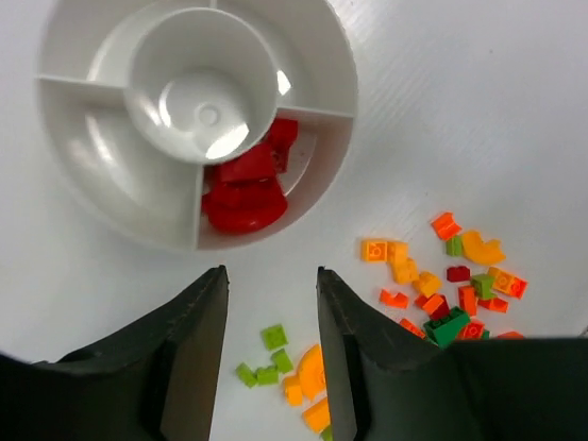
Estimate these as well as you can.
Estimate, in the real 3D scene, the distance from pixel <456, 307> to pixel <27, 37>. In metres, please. Close to 0.358 metres.
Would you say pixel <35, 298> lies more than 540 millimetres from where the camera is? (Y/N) N
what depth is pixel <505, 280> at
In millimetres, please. Looks like 331 millimetres.
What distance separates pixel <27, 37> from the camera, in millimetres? It's about 256 millimetres away.
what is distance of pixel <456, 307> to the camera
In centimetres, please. The depth is 33.3 centimetres.
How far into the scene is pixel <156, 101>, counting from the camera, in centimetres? I'd estimate 24.2 centimetres.
